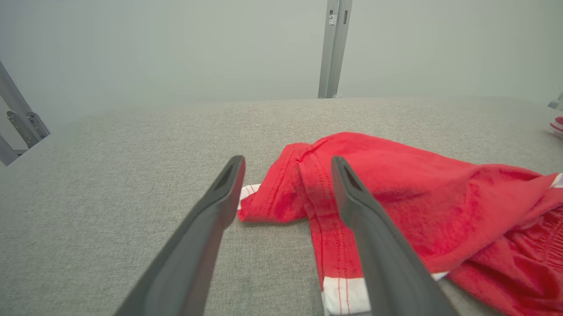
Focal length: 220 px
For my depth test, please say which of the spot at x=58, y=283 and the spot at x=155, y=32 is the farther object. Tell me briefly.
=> Looks like the spot at x=155, y=32.
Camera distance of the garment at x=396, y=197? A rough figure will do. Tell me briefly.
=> 150 mm.
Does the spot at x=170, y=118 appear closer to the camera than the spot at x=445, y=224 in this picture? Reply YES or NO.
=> NO
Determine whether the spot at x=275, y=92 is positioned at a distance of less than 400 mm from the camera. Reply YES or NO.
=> NO
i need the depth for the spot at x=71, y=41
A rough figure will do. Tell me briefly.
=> Roughly 528 mm from the viewpoint.
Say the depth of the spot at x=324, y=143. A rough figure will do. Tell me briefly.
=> I'd estimate 189 mm.
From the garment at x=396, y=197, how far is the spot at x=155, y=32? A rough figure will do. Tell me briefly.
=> That's roughly 677 mm.
